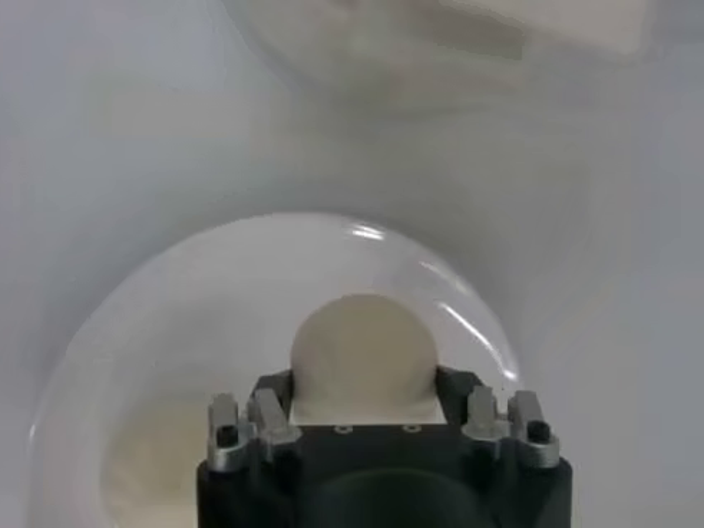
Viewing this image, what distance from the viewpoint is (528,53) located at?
364 millimetres

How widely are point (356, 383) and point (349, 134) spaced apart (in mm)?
181

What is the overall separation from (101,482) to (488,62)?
38.6 centimetres

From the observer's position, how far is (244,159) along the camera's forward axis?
311mm

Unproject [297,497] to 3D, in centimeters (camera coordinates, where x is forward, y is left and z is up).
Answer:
(13.1, 1.5, -6.6)

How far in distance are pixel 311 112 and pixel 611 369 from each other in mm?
299

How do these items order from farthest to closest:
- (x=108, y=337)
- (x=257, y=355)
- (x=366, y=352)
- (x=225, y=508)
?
(x=257, y=355) > (x=108, y=337) > (x=366, y=352) > (x=225, y=508)

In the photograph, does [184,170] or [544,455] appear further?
[184,170]

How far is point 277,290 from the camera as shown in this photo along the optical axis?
0.299m

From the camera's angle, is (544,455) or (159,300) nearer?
(544,455)

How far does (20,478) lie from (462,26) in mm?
419

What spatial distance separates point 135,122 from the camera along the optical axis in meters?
0.296

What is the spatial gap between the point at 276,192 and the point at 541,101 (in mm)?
216

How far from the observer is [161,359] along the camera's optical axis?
0.935 feet

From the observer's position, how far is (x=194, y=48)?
0.306m

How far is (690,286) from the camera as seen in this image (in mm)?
389

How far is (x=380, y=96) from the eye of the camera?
0.334 m

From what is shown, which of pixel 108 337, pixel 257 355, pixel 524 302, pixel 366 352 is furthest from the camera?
pixel 524 302

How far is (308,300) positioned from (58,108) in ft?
0.638

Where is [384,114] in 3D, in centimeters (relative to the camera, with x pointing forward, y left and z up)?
(33.5, -2.3, 10.5)

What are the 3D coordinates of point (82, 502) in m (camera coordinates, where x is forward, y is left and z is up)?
(0.270, 0.158, -0.140)

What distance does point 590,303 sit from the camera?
0.366m

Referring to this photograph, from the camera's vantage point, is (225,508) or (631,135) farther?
(631,135)
